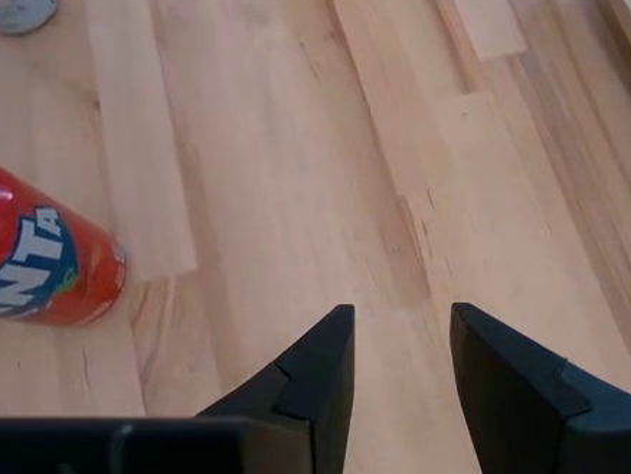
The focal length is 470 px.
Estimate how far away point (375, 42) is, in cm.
35.6
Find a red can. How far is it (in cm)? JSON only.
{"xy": [10, 260], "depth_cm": 19.3}
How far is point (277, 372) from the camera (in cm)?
7.1
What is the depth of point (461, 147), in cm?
33.4
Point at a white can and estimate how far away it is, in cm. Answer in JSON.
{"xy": [13, 2], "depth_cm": 31.6}
